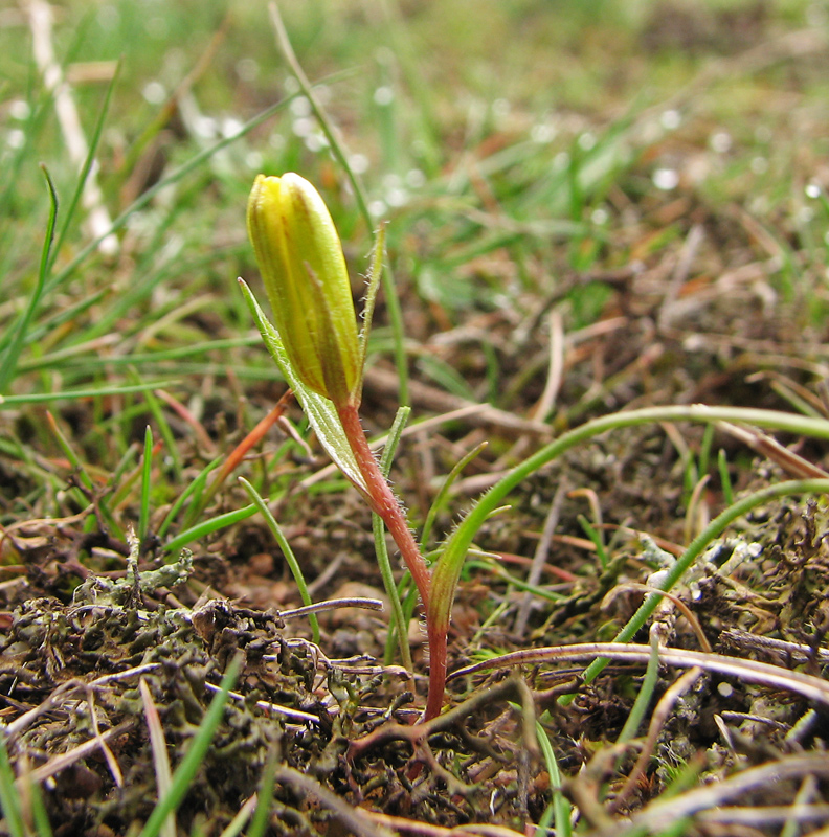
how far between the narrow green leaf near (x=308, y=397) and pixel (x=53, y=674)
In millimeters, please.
28

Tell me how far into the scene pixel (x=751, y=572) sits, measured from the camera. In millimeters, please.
92

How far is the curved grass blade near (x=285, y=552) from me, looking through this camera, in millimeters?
83

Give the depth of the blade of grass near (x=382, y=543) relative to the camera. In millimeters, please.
82

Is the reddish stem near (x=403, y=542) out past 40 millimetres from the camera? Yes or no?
yes

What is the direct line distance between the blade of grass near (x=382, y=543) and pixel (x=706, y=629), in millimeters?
26

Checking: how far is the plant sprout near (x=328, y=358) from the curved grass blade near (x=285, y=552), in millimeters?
16

